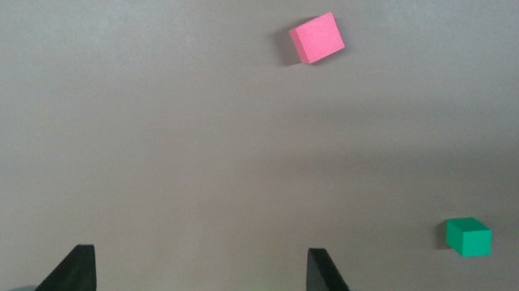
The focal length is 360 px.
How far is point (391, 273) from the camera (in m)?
0.699
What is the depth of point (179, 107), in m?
0.634
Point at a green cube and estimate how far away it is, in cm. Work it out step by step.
Location: (468, 235)
Edges: (468, 218), (468, 256)
Size in the image = 256 - 218 = 38 px
Physical size ~ 6.9 cm
Depth = focal length * physical size / size in the image = 360 * 6.9 / 38 = 65.4 cm
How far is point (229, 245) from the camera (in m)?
0.690
